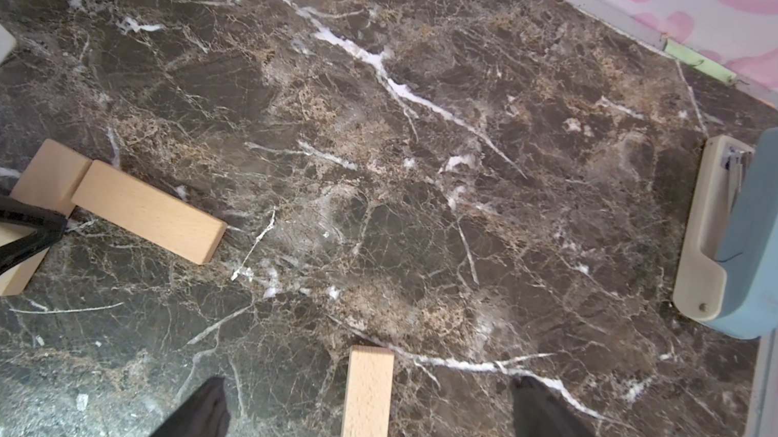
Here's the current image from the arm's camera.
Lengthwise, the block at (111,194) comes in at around 9.3 cm.
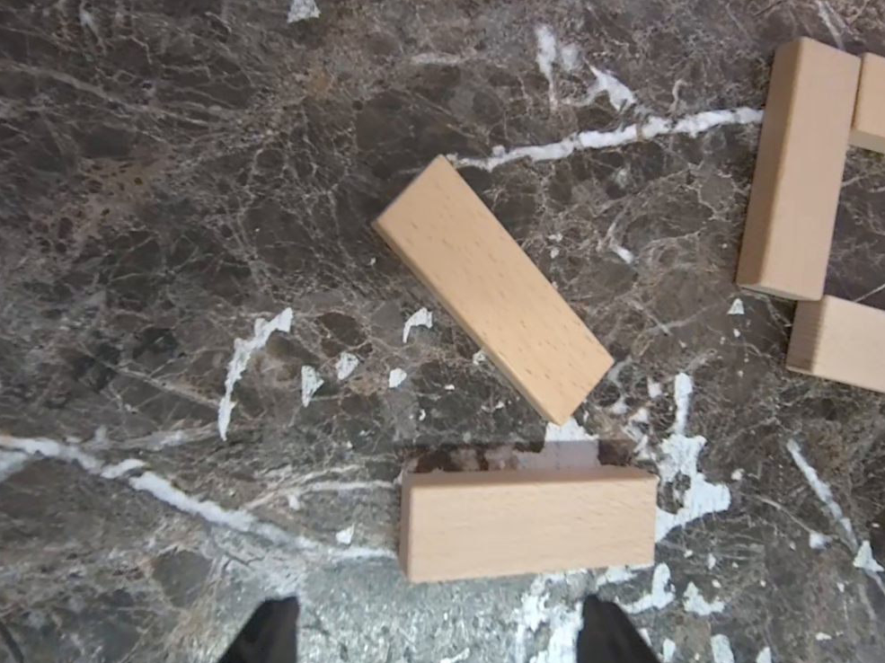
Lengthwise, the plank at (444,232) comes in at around 8.9 cm.
